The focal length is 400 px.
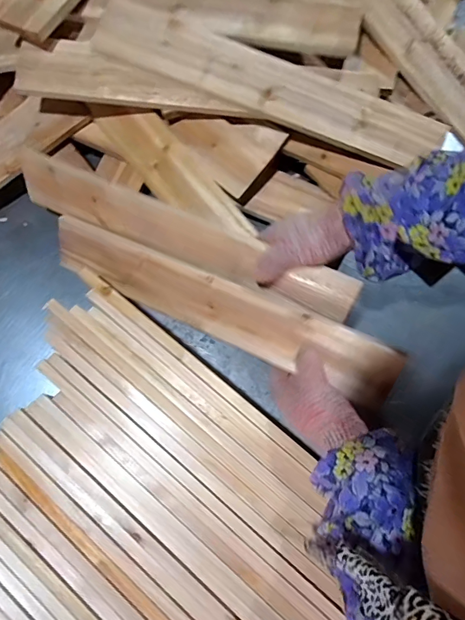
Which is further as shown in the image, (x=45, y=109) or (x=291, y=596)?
(x=45, y=109)

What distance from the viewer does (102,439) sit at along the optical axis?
48.4 cm

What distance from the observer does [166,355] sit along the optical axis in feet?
1.678

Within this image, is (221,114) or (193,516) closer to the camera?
(193,516)

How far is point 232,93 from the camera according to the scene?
21.80 inches

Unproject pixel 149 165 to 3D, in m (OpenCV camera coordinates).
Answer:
(-0.123, -0.215, 0.593)

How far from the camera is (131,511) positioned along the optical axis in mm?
462

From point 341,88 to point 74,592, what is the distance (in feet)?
2.338

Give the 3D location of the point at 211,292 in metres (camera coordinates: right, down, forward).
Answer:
(-0.027, -0.022, 0.506)

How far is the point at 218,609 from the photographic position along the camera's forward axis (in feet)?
1.427

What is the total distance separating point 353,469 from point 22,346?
490mm

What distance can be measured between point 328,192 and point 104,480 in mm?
505

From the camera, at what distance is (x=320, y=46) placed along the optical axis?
56.0 cm

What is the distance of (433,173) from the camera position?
0.383 metres

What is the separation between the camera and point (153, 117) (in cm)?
58.6

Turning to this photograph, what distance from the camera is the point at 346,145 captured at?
562 mm

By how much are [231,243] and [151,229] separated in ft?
0.400

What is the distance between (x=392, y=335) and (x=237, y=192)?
31.2 centimetres

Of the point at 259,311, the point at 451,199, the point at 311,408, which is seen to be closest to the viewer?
the point at 451,199

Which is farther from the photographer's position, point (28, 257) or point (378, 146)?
point (28, 257)

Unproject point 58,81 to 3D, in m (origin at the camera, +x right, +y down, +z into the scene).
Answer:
(-0.237, -0.312, 0.546)

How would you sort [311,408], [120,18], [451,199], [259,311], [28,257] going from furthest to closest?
[28,257] > [120,18] > [259,311] > [311,408] > [451,199]

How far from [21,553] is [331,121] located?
66.0cm
